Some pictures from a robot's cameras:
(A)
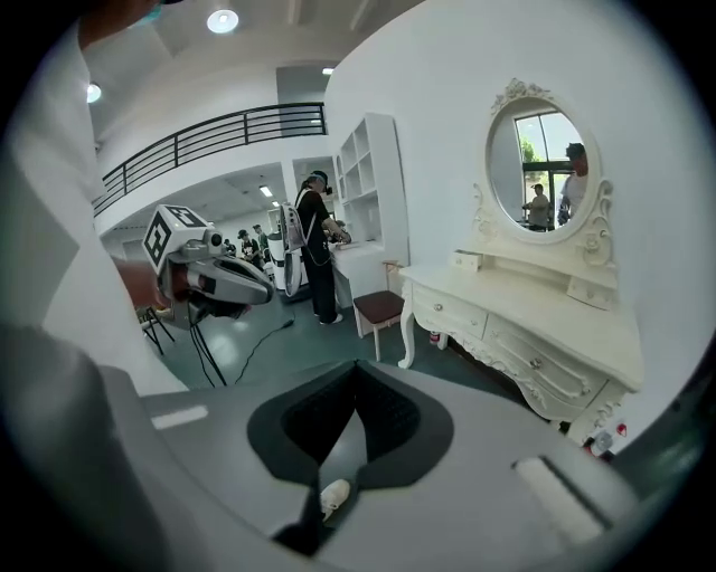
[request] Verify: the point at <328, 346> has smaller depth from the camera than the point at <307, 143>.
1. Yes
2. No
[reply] 1. Yes
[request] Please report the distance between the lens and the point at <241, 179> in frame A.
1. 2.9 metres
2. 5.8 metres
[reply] 1. 2.9 metres
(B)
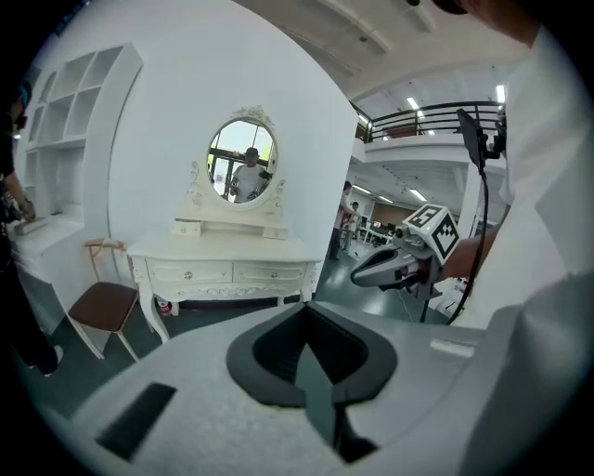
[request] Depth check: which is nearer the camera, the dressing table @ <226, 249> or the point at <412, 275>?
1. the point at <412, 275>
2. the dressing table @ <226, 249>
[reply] 1. the point at <412, 275>
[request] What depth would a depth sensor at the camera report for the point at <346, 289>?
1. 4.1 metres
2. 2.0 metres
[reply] 2. 2.0 metres
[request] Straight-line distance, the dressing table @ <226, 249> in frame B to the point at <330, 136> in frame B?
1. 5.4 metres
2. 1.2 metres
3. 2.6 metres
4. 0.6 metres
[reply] 2. 1.2 metres
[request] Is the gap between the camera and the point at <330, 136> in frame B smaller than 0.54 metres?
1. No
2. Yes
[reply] 1. No
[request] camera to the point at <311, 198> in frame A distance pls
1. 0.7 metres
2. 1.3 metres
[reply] 2. 1.3 metres
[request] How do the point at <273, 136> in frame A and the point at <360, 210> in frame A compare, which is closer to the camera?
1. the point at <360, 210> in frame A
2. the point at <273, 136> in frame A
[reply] 1. the point at <360, 210> in frame A
